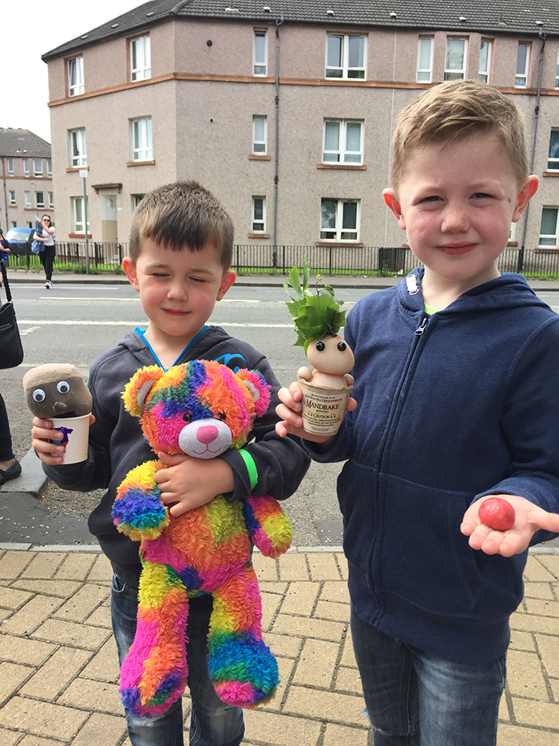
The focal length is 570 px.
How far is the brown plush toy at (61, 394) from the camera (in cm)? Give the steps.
Opposite edges: (24, 391), (89, 391)
Physical size: about 17.5 cm
Size in the image = 89 - 24 = 65 px
Distance = focal length * physical size / size in the image = 570 * 17.5 / 65 = 153.5 cm
